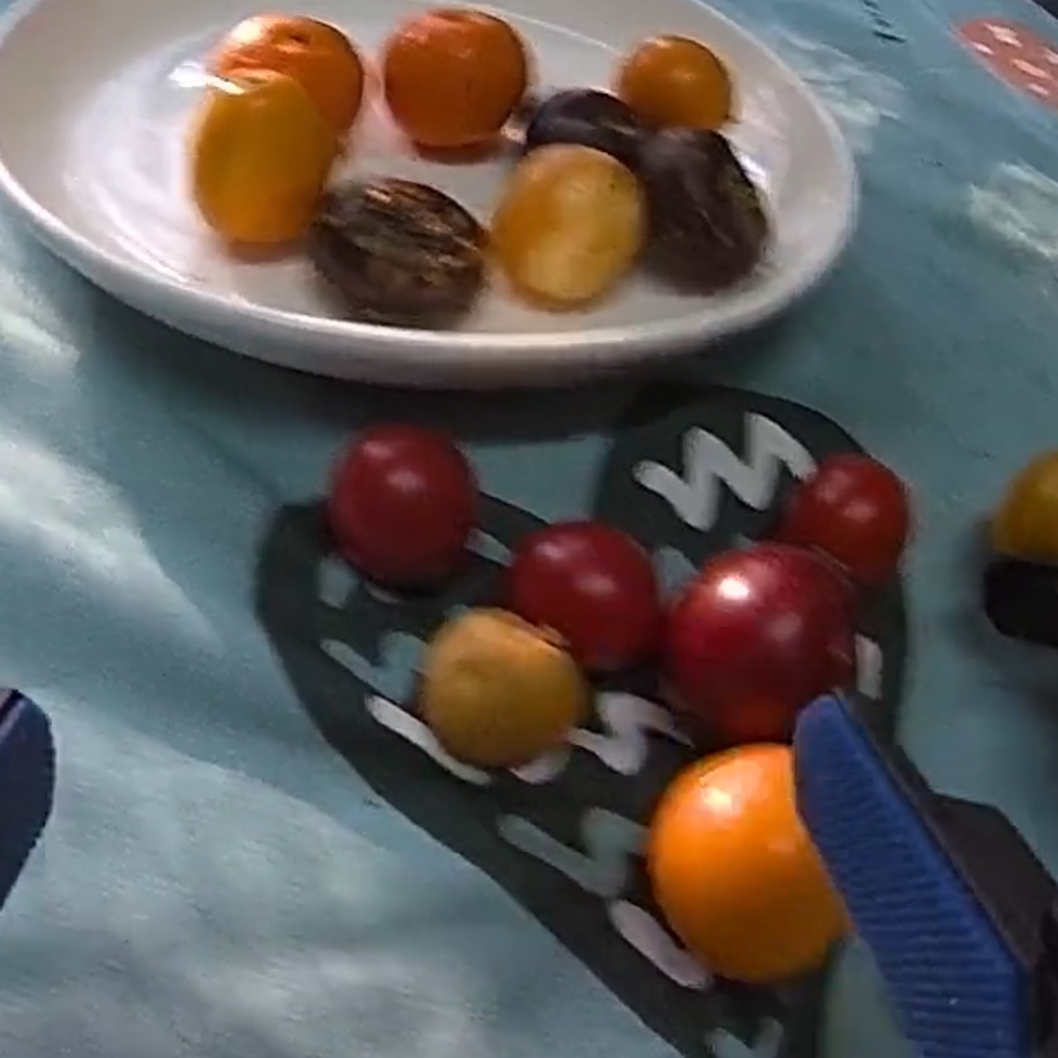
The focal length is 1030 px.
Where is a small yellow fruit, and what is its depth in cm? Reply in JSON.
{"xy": [499, 685], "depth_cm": 16.6}
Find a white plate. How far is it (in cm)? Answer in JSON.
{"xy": [81, 96], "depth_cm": 29.0}
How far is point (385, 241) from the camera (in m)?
0.230
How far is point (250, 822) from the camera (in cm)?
16.4
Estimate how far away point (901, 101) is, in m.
0.371
